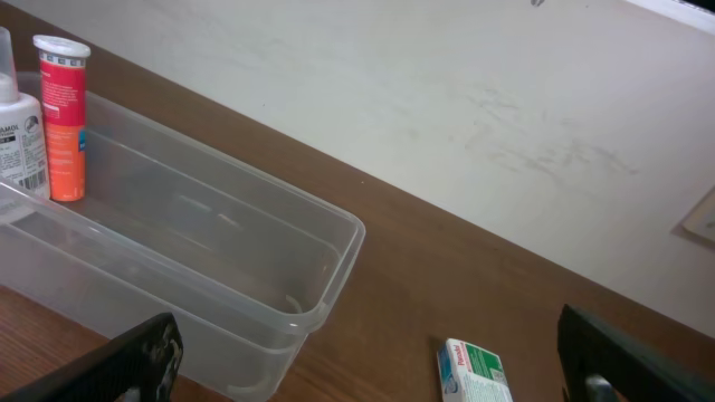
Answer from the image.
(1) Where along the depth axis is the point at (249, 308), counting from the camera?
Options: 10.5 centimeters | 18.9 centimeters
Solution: 18.9 centimeters
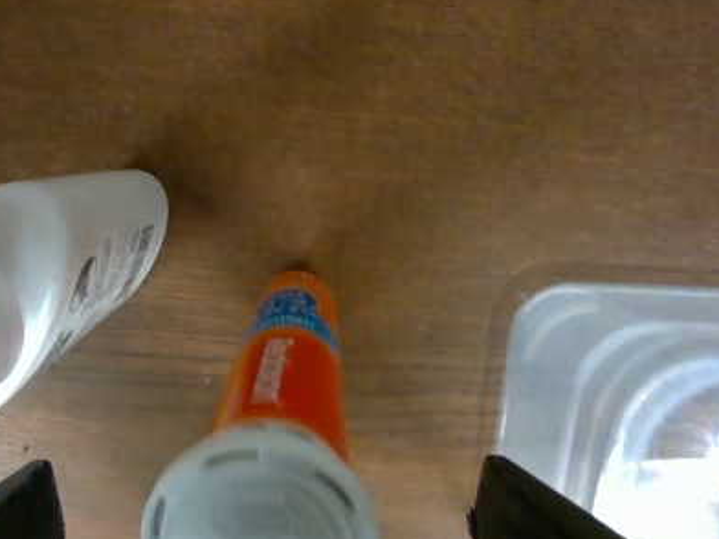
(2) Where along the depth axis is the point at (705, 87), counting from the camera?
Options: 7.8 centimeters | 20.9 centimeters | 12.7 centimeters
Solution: 20.9 centimeters
